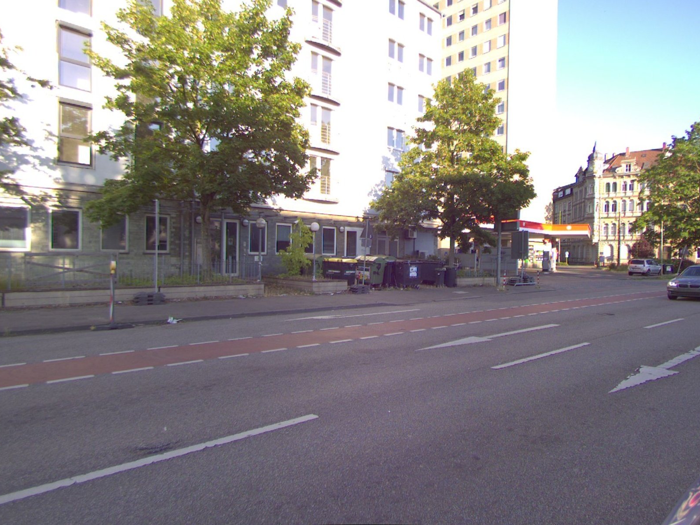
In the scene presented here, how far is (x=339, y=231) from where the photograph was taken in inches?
1005

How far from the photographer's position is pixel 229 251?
76.2ft

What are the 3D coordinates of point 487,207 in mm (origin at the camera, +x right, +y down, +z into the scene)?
(6893, -2655, 21413)

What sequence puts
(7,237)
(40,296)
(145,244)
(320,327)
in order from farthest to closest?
1. (145,244)
2. (7,237)
3. (40,296)
4. (320,327)

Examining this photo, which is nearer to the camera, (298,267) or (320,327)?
(320,327)

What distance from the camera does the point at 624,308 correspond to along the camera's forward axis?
13315 mm

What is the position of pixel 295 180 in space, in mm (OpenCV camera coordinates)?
(-1948, -2839, 15565)

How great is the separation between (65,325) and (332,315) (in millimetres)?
6200

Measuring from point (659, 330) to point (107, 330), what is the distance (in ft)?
38.7

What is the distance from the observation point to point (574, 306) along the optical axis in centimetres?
1381

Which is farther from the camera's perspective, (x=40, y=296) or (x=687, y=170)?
(x=687, y=170)

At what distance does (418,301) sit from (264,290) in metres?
6.00

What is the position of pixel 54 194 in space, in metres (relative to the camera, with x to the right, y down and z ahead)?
(-11.01, -2.45, 16.66)

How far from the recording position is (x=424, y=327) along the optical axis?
9.61 metres

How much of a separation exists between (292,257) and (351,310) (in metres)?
6.21

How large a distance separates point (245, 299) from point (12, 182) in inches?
368

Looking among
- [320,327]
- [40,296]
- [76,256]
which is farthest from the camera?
[76,256]

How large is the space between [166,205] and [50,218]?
4003 millimetres

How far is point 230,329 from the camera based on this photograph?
961 cm

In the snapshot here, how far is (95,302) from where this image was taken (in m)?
12.7

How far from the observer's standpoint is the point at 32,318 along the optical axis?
10.4m

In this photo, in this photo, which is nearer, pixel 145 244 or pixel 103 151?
pixel 103 151

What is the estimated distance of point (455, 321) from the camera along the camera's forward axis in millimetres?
10507
